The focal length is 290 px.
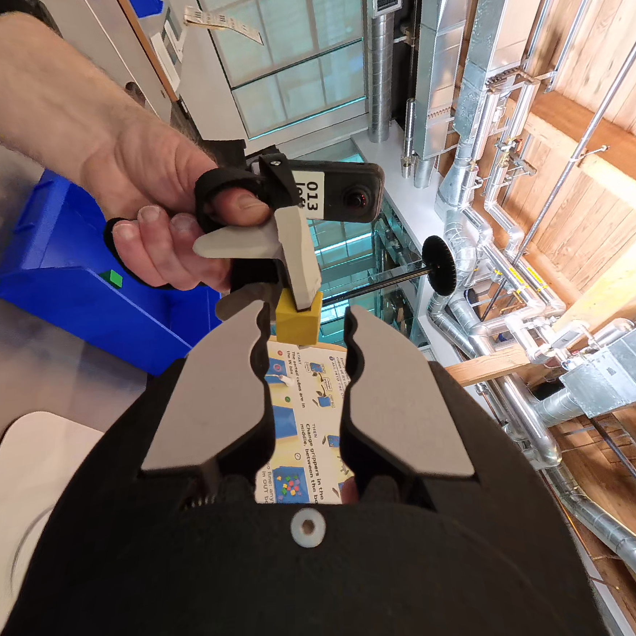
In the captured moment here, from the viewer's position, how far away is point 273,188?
0.16 metres

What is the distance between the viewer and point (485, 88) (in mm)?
2409

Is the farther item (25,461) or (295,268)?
(25,461)

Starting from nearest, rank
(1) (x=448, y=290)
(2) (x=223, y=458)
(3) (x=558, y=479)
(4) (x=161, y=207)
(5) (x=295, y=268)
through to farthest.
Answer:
(2) (x=223, y=458) → (5) (x=295, y=268) → (4) (x=161, y=207) → (1) (x=448, y=290) → (3) (x=558, y=479)

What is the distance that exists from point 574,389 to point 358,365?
2735 millimetres

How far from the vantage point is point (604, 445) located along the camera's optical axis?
3.11 m

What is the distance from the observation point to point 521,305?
3286mm

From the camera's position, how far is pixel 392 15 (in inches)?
137.50

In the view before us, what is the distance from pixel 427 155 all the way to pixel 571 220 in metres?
1.66

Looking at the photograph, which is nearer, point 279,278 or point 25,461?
point 279,278

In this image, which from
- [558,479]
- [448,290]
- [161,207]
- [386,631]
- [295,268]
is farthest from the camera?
[558,479]

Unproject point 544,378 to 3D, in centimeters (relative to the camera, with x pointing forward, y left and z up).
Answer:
(306.3, -231.3, -62.0)

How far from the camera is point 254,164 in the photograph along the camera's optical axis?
0.22 meters

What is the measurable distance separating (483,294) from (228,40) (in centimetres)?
488.9

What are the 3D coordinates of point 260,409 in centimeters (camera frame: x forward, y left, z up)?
(7.5, 1.5, -2.4)

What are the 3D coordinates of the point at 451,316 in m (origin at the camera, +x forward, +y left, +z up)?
(3.933, -1.763, 0.013)

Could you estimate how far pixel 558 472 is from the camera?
2.78 metres

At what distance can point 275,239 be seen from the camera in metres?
0.14

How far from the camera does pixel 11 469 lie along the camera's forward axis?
228 mm

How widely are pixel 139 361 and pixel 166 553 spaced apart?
42.4cm

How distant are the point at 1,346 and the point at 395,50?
528.4cm

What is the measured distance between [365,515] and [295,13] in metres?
5.52

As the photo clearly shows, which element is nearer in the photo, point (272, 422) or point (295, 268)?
point (272, 422)
